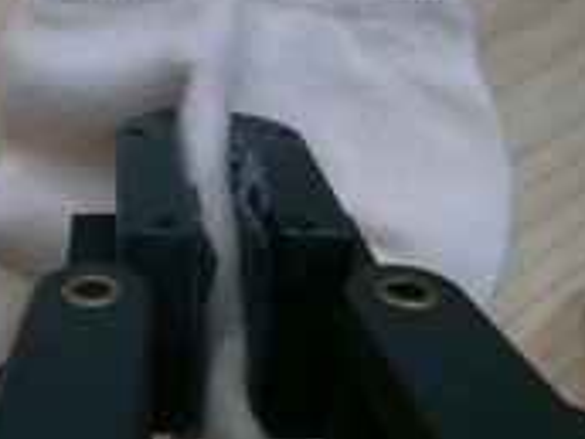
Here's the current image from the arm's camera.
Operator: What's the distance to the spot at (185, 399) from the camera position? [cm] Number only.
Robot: 8.3
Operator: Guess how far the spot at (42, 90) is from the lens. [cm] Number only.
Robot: 10.0
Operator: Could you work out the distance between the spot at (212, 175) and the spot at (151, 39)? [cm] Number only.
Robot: 2.2
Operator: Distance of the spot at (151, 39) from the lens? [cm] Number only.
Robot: 9.9
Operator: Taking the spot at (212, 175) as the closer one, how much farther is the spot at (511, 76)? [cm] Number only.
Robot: 11.1
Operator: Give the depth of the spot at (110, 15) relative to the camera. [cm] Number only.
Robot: 10.3
